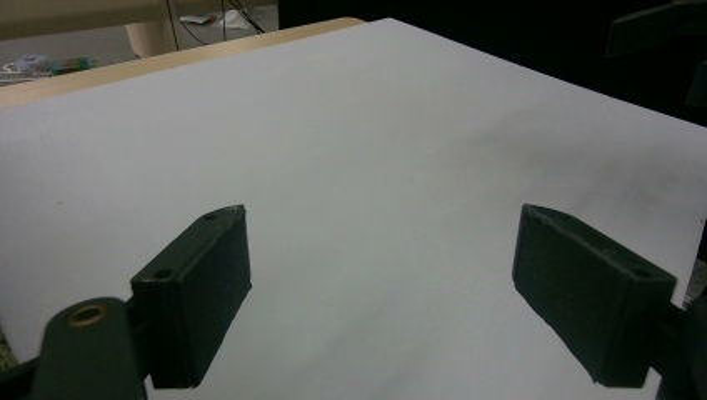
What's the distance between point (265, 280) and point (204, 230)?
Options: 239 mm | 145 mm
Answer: 145 mm
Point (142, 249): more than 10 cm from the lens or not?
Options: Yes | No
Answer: Yes
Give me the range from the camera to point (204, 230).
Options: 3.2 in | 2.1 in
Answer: 3.2 in
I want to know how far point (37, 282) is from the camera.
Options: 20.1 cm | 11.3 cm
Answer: 20.1 cm
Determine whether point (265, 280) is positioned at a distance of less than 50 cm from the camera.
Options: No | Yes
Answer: Yes
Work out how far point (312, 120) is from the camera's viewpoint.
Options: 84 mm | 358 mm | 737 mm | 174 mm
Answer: 358 mm
